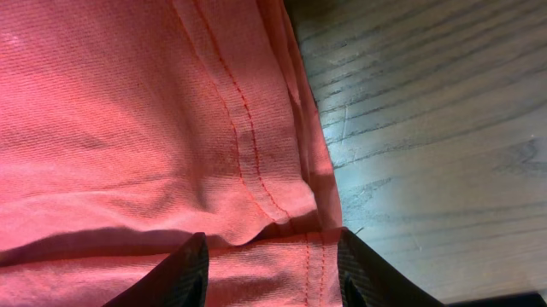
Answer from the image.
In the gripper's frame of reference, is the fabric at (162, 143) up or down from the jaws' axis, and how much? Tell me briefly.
Around 3.5 cm up, I think.
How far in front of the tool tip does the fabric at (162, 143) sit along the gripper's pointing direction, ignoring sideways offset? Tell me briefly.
Estimated 1.5 cm.
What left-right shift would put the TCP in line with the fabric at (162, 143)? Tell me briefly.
3.7 cm to the left, more or less.
